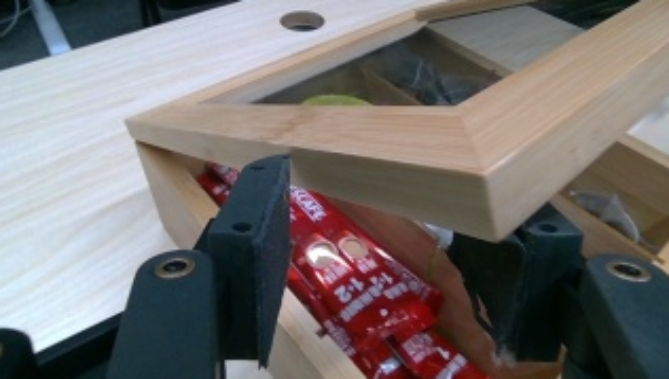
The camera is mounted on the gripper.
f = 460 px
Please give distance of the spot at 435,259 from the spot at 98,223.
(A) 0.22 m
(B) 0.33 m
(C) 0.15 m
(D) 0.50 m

A

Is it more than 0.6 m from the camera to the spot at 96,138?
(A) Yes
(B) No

B

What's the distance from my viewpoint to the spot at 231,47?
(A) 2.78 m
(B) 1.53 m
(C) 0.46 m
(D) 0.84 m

C

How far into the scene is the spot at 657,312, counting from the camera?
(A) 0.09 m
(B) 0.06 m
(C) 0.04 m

B

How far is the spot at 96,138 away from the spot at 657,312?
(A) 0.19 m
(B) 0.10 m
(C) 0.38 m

C

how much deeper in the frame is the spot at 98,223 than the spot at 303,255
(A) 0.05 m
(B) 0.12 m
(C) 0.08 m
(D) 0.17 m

C

